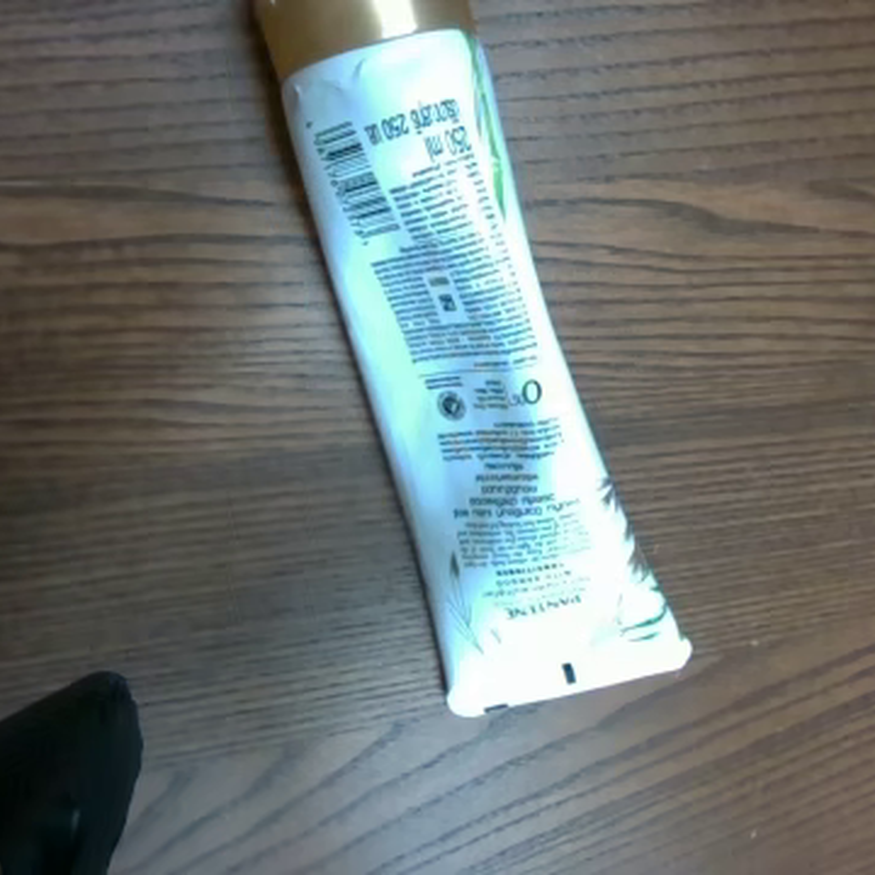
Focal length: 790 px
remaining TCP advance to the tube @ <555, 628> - 11 cm
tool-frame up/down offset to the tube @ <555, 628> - down: 8 cm
